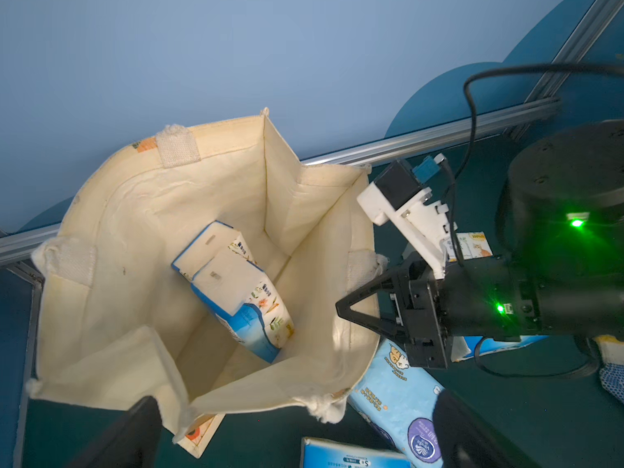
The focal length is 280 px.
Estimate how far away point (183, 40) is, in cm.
36.0
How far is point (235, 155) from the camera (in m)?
0.308
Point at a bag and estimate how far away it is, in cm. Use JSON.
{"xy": [243, 299], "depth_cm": 31.4}
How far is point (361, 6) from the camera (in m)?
0.405
